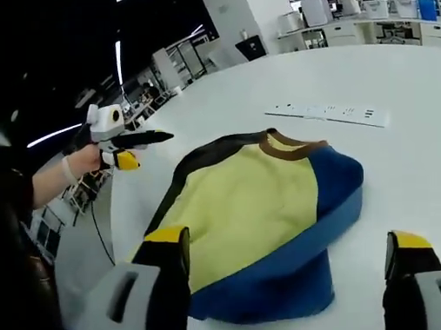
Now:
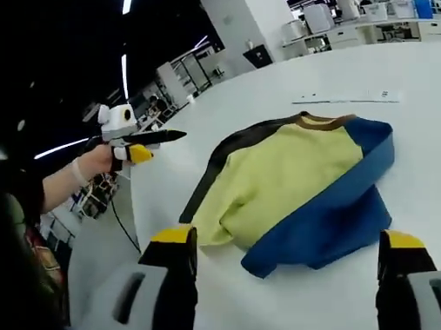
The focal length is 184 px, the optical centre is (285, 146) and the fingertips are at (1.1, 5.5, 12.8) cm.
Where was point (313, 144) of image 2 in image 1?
[271, 176]
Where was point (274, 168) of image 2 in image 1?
[227, 199]
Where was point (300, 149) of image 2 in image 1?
[258, 180]
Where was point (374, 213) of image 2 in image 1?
[317, 285]
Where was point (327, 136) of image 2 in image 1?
[288, 168]
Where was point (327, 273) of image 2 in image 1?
out of view
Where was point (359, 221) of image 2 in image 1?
[300, 293]
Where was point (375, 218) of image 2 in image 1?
[317, 291]
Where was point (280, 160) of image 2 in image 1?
[235, 190]
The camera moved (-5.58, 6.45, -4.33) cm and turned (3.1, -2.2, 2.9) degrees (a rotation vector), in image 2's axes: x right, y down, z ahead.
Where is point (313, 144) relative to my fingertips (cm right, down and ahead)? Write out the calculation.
Match in image 1: (271, 176)
Lens distortion: small
With the camera's turn undone = (271, 176) rotated by (-3.1, 2.2, -2.9) degrees = (280, 187)
Parallax in y = 187 − 144 = 43 px
Pixels from centre = 187 − 146 = 41 px
Depth = (focal length × move down − pixels from centre × move ahead) / parallax = (184 × 6.45 − 41 × (-4.33)) / 43 = (1186.8 − (-177.53)) / 43 = 1364.33 / 43 = 31.7 cm
Right of the camera = (x − centre x) × depth / focal length = (313 − 285) × 31.7 / 184 = 4.8 cm
Down from the camera = (y − centre y) × depth / focal length = (144 − 146) × 31.7 / 184 = -0.3 cm
Offset = (right, down, depth) − fingertips = (4.8, -0.3, 31.7) − (1.1, 5.5, 12.8) = (3.7, -5.8, 18.9) cm
Would the fingertips close on that exact spot? no
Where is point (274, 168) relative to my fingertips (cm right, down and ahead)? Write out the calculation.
Match in image 1: (227, 199)
Lens distortion: too large to triangulate
Depth by eye ≈ 30.9 cm
Right of the camera = (x − centre x) × depth / focal length = (274 − 285) × 30.9 / 184 = -1.8 cm
Down from the camera = (y − centre y) × depth / focal length = (168 − 146) × 30.9 / 184 = 3.7 cm
Offset = (right, down, depth) − fingertips = (-1.8, 3.7, 30.9) − (1.1, 5.5, 12.8) = (-2.9, -1.8, 18.1) cm
Would the fingertips close on that exact spot? no
